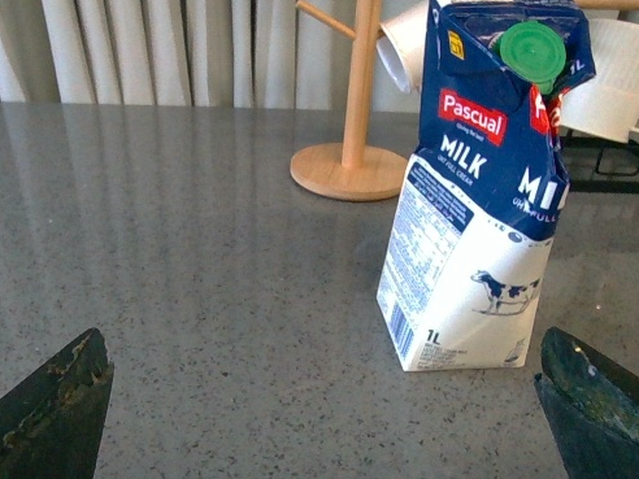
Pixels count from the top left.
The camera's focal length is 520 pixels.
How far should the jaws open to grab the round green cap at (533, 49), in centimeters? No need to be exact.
3 cm
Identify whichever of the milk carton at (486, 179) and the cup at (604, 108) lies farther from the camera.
the cup
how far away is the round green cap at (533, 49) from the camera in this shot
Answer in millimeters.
229 mm
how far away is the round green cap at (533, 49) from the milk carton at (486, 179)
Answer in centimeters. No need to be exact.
6 cm
